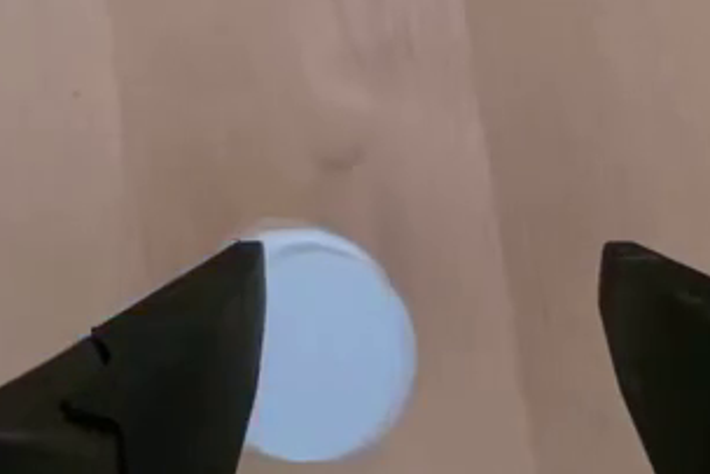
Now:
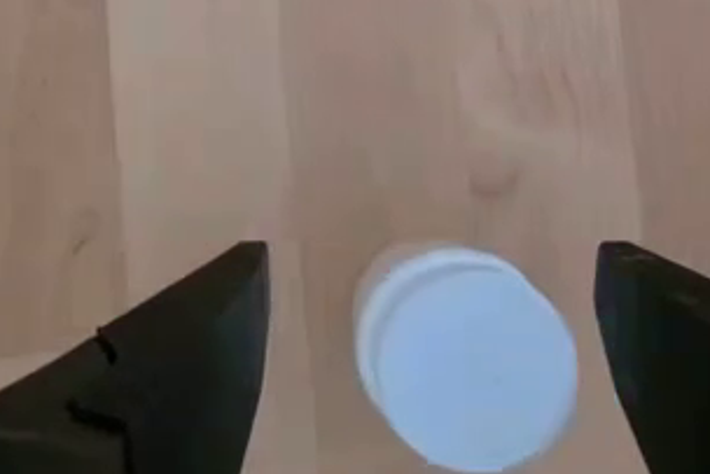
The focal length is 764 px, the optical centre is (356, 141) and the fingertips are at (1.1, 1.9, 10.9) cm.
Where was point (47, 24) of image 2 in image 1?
out of view
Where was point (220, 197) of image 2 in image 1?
[50, 191]
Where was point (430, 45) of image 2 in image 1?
[267, 18]
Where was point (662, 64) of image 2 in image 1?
[503, 30]
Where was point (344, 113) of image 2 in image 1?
[179, 94]
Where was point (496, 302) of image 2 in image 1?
[333, 281]
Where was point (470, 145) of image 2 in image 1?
[314, 122]
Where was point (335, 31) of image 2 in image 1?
[164, 7]
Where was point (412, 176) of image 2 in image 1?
[254, 156]
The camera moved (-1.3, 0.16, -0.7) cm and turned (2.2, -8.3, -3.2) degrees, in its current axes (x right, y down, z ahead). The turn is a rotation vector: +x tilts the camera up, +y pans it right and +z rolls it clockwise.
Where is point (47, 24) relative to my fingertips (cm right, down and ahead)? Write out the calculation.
In image 1: out of view, so can't triangulate
Depth by eye ~ 20.5 cm
Right of the camera = (x - centre x) * depth / focal length = (47 - 356) * 20.5 / 764 = -8.3 cm
Down from the camera = (y - centre y) * depth / focal length = (24 - 141) * 20.5 / 764 = -3.1 cm
Offset = (right, down, depth) - fingertips = (-8.3, -3.1, 20.5) - (1.1, 1.9, 10.9) = (-9.4, -5.0, 9.6) cm
Would the fingertips close on that exact spot? no
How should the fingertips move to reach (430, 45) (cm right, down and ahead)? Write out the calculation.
In image 1: (267, 18)
Lens distortion: small
Corrected for the turn = (267, 18) rotated by (-2.2, 8.3, 3.2) degrees = (384, 47)
Shift in x = 384 - 430 = -46 px
Pixels from centre = 384 - 356 = 28 px
Depth = (focal length * move right - pixels from centre * move ahead) / shift = (764 * (-1.3) - 28 * (-0.7)) / (-46) = (-993.2 - (-19.6)) / (-46) = -973.6 / (-46) = 21.2 cm
Right of the camera = (x - centre x) * depth / focal length = (430 - 356) * 21.2 / 764 = 2.1 cm
Down from the camera = (y - centre y) * depth / focal length = (45 - 141) * 21.2 / 764 = -2.7 cm
Offset = (right, down, depth) - fingertips = (2.1, -2.7, 21.2) - (1.1, 1.9, 10.9) = (1.0, -4.6, 10.3) cm
Would the fingertips close on that exact spot? no
